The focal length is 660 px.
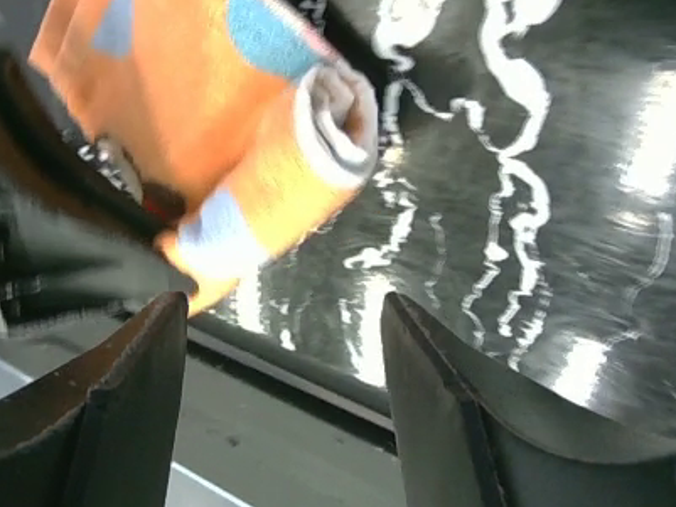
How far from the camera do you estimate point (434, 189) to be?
26.3 cm

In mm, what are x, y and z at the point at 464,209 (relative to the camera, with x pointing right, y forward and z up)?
(49, 262, 17)

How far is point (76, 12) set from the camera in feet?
0.919

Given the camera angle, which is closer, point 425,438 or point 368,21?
point 425,438

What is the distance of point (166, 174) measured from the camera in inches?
11.29

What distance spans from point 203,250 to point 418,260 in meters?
0.092

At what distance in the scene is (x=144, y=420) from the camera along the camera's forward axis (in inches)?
4.13

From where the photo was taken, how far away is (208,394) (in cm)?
41.8

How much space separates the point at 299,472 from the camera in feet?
1.350

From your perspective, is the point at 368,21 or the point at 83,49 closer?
the point at 368,21

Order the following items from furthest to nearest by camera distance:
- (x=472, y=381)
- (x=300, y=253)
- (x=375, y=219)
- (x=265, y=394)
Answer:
(x=265, y=394)
(x=300, y=253)
(x=375, y=219)
(x=472, y=381)

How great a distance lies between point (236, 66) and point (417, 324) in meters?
0.161

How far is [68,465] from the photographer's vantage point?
0.070 m

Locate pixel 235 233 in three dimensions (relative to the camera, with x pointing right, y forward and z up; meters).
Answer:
(-0.039, 0.245, 0.008)

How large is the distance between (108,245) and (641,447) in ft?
0.733

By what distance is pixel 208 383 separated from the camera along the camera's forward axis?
1.353ft

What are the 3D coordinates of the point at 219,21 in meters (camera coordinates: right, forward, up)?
(-0.045, 0.244, 0.089)

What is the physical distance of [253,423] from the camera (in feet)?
1.343

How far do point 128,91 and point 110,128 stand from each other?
2.3 cm

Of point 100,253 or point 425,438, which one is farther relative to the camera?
point 100,253

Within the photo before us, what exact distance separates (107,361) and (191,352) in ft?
1.050

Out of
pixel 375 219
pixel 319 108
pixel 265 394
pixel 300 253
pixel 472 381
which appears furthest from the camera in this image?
pixel 265 394

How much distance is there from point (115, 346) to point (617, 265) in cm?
19.4
